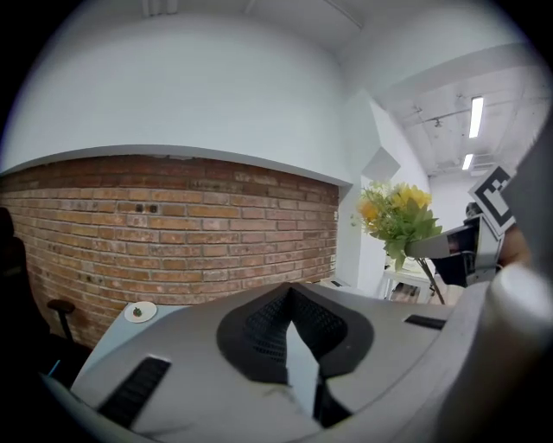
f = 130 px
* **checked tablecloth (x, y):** no checked tablecloth in this image
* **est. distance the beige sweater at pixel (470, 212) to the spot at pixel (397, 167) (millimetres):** not in frame
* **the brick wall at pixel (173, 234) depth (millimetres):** 444
